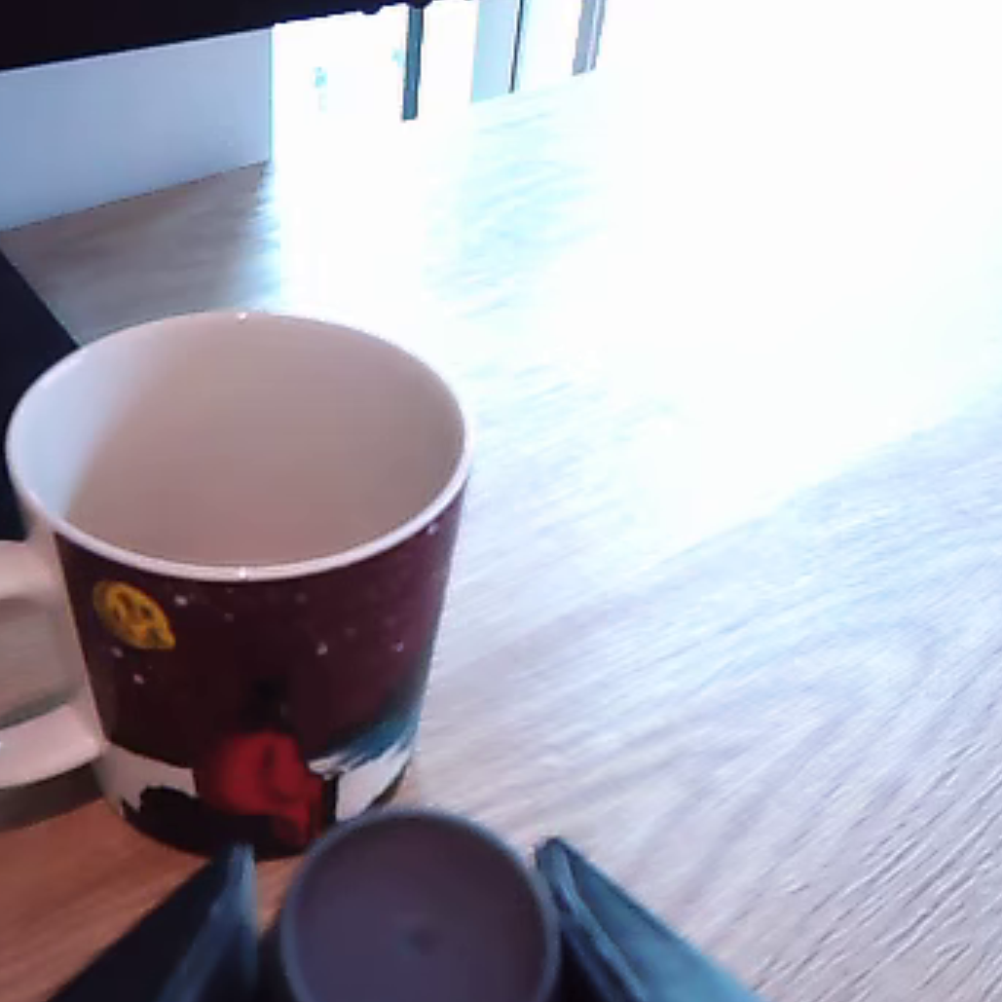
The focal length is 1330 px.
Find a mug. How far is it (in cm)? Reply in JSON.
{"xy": [241, 594], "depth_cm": 20.6}
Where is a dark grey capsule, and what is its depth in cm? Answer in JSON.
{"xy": [413, 968], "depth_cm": 10.6}
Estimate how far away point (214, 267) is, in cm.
45.0
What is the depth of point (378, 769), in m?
0.255
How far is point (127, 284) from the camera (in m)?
0.440
